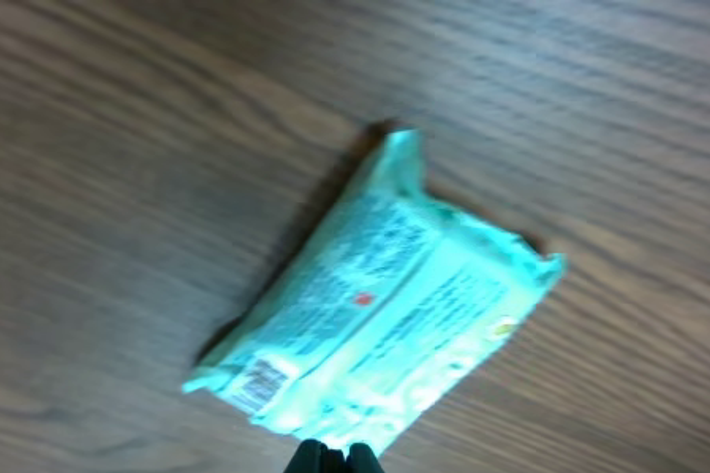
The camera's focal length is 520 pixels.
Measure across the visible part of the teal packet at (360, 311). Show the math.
Real span: about 7.2 cm
Opposite edges: (295, 257), (451, 386)
Apparent span = sqrt((451 - 295)^2 + (386 - 257)^2) = 202 px
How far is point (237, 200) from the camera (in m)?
0.178
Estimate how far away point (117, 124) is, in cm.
16.7
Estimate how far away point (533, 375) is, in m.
0.207
